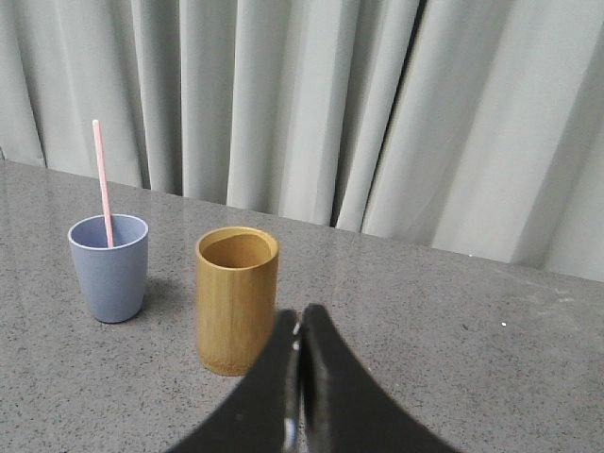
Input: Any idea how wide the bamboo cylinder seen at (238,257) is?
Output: 3.0 inches.
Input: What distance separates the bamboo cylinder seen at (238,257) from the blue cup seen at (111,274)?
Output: 5.1 inches.
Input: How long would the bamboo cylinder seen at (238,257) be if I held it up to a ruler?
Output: 5.9 inches.
